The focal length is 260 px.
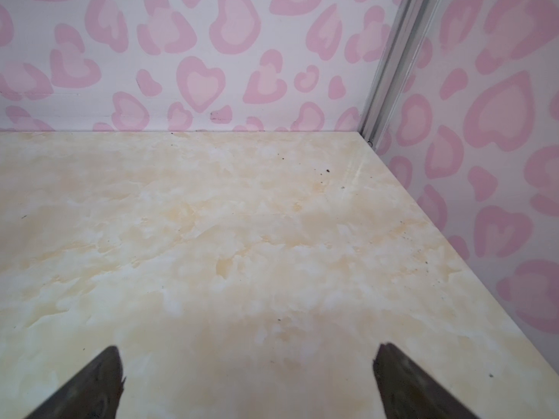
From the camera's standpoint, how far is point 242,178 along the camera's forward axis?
1.066 feet

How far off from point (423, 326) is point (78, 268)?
292mm

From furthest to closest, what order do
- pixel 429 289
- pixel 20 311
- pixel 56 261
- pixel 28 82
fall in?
pixel 28 82
pixel 429 289
pixel 56 261
pixel 20 311

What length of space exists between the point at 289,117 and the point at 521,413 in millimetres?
409

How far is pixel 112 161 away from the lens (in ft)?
1.02

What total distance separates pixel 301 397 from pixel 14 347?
199 mm

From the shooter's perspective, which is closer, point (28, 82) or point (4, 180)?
point (4, 180)

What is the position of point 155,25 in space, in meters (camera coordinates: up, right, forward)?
(0.231, -0.167, 0.328)

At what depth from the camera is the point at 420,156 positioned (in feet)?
1.35

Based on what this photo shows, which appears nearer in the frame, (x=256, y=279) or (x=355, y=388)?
(x=355, y=388)

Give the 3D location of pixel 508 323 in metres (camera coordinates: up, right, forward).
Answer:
(-0.090, 0.188, 0.238)

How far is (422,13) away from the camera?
1.234 ft

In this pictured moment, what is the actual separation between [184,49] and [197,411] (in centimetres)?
39.6

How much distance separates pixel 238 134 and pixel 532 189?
1.133ft

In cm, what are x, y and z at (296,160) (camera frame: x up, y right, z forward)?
(6.4, 2.2, 37.0)

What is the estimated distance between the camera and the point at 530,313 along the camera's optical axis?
28.7cm

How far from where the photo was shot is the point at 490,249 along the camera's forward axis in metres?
0.32

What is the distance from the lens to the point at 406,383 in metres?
0.08

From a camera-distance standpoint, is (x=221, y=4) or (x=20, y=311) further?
(x=221, y=4)

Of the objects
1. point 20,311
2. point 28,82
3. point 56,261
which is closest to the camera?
point 20,311

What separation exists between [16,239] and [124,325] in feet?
0.48

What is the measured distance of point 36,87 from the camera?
332 millimetres

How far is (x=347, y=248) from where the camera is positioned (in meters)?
0.27
